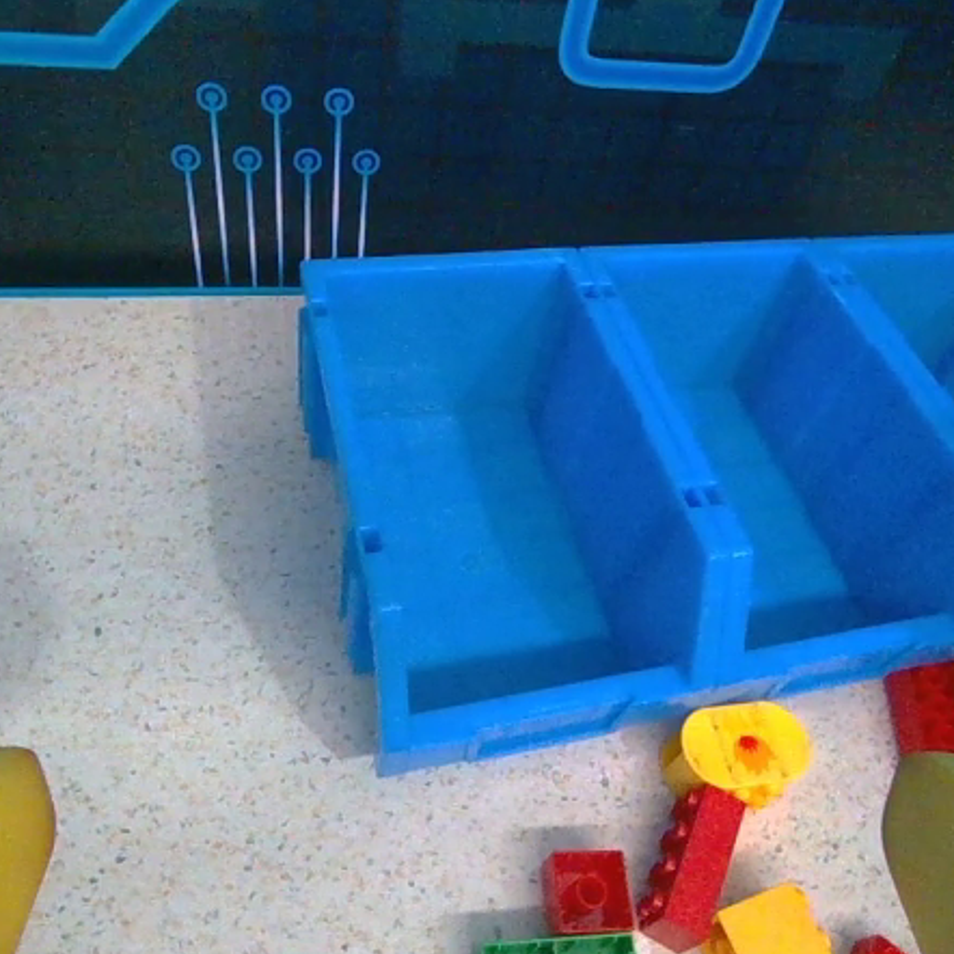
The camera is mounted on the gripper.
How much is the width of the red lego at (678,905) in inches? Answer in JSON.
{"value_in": 1.0}
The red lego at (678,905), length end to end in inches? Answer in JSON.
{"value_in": 2.7}
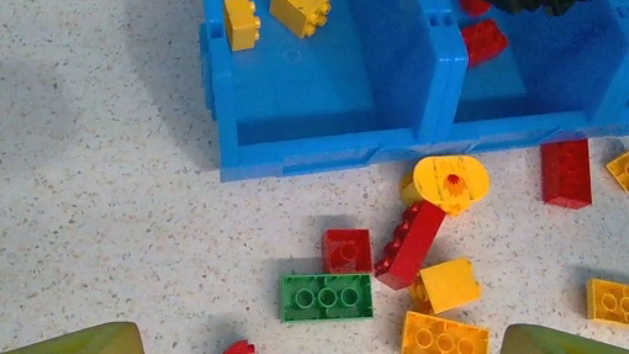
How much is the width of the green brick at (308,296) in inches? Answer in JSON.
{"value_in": 1.2}
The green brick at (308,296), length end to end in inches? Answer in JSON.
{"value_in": 2.5}
